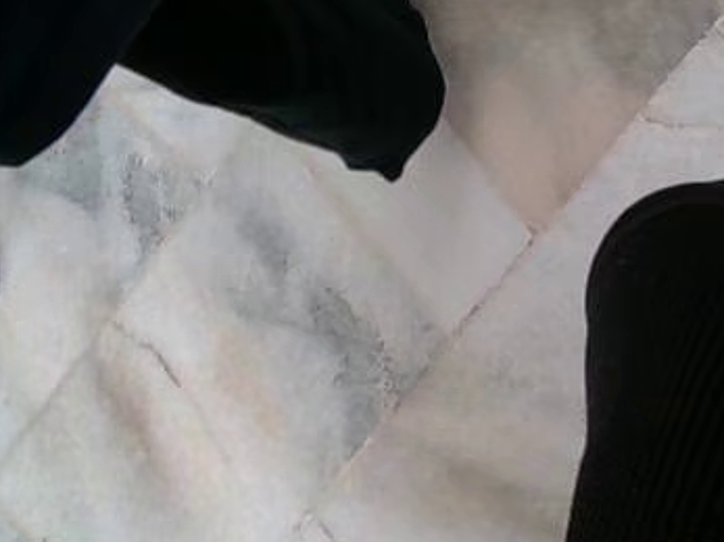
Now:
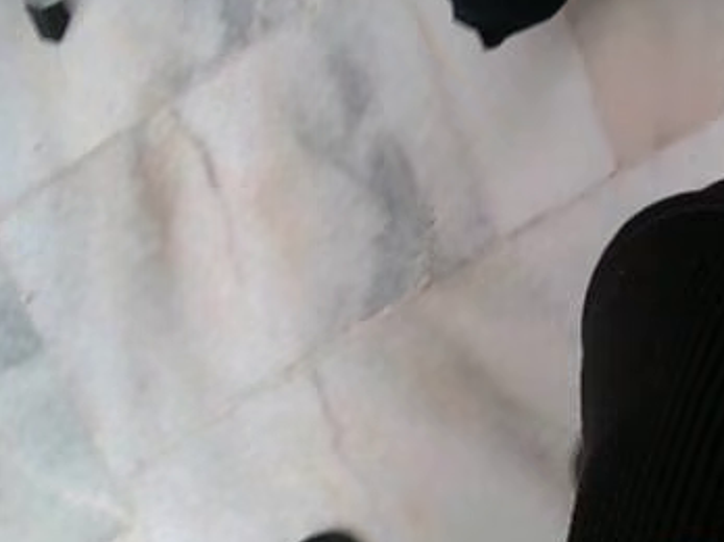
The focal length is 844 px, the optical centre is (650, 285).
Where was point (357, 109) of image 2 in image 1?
[280, 264]
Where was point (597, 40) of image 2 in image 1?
[475, 123]
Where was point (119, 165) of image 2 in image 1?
[85, 392]
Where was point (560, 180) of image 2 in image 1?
[484, 264]
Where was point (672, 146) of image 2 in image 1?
[576, 197]
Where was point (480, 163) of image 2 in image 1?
[407, 275]
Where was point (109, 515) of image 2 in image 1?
out of view
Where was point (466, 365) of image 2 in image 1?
[456, 467]
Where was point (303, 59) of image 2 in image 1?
[216, 235]
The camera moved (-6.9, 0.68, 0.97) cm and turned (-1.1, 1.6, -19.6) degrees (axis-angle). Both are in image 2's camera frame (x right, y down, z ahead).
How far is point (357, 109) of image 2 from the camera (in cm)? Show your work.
Match in image 1: (280, 264)
Lens distortion: small
Without the rotation = (280, 264) rotated by (1.1, -1.6, 19.6) degrees = (283, 119)
Disparity in x = 283 − 357 = -74 px
Pixels from centre = 283 − 650 = -367 px
Depth = (focal length × move right − pixels from centre × move ahead) ÷ disparity = (844 × (-6.9) − (-367) × 0.97) ÷ (-74) = (-5823.6 − (-355.99)) ÷ (-74) = -5467.61 ÷ (-74) = 73.9 cm
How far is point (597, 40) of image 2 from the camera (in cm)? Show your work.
Match in image 1: (475, 123)
Lens distortion: small
Without the rotation = (475, 123) rotated by (1.1, -1.6, 19.6) degrees = (518, 52)
Disparity in x = 518 − 597 = -79 px
Pixels from centre = 518 − 650 = -132 px
Depth = (focal length × move right − pixels from centre × move ahead) ÷ disparity = (844 × (-6.9) − (-132) × 0.97) ÷ (-79) = (-5823.6 − (-128.04)) ÷ (-79) = -5695.56 ÷ (-79) = 72.1 cm
